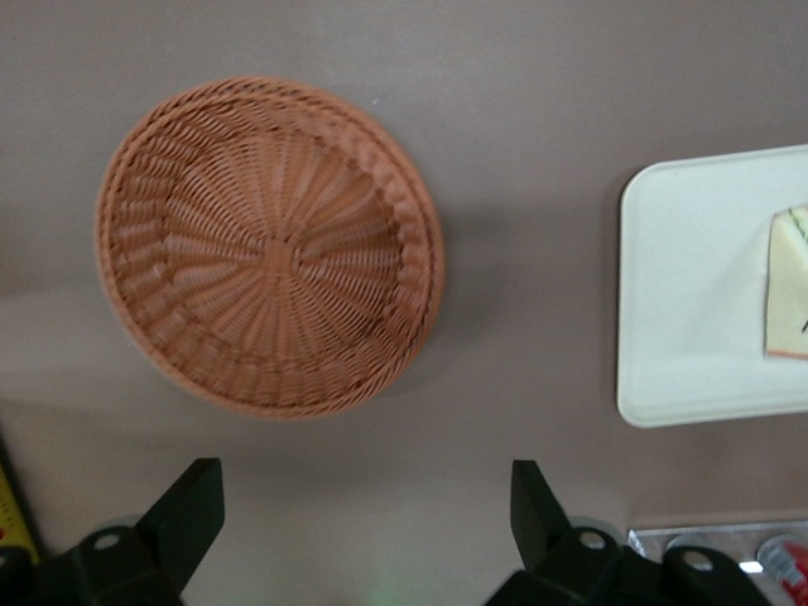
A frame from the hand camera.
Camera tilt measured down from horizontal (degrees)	71
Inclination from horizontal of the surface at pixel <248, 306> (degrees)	1
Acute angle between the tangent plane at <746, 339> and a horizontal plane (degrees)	1
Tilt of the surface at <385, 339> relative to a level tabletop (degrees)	54
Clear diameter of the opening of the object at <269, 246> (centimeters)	27.4
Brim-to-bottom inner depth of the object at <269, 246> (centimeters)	4.9
